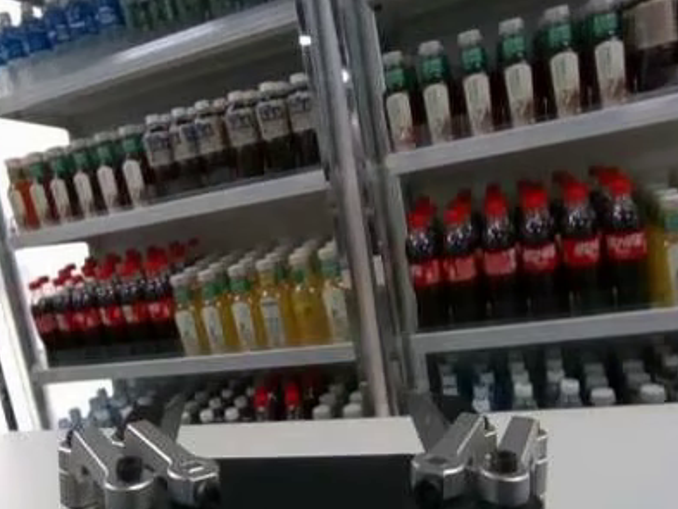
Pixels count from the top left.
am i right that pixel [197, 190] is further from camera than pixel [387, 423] Yep.
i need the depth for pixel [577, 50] That's 1.08 meters.
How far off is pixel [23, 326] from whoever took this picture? 2.19 meters or so.
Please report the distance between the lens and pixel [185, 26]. Roughly 1.27 meters from the viewpoint.
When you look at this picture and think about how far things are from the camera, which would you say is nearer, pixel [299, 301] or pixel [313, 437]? The closer one is pixel [313, 437].
